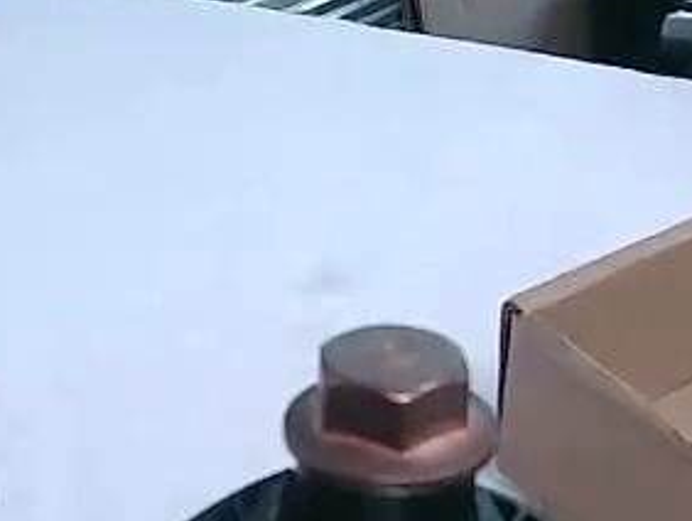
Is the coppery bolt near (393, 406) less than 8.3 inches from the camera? Yes
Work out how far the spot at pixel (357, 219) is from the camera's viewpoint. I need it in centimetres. 36.9 centimetres.
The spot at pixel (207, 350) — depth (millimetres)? Its depth is about 300 millimetres.
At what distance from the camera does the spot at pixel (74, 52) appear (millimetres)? Roughly 548 millimetres.
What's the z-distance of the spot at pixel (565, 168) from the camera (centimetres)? I'd say 39.7 centimetres.
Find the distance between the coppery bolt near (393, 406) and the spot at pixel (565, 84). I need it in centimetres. About 38.6 centimetres.
